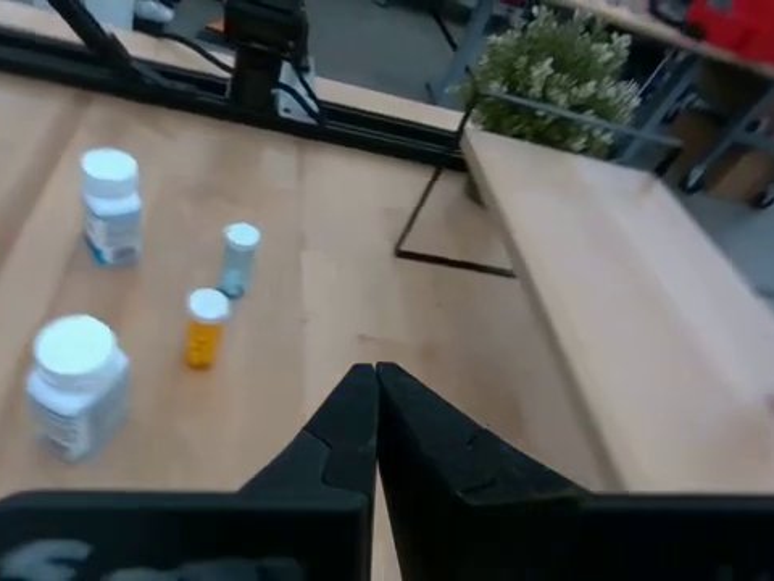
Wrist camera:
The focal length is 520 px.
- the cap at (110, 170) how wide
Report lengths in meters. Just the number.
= 0.038
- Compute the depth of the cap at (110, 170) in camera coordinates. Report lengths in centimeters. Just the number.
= 37.8
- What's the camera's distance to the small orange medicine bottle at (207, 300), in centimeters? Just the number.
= 34.8
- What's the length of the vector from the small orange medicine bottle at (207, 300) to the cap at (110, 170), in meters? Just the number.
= 0.126
